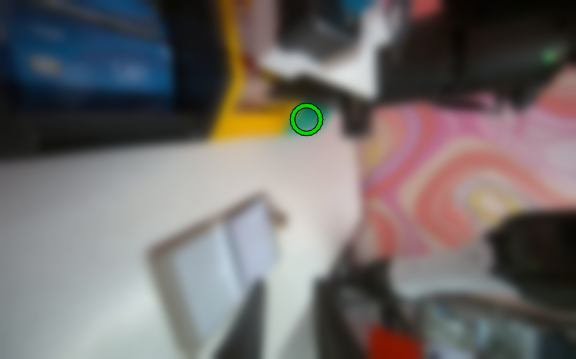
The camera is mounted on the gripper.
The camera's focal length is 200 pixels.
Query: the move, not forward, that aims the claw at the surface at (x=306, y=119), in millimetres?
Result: 33 millimetres right, then 18 millimetres up
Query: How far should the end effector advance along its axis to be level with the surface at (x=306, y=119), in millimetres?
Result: 270 millimetres
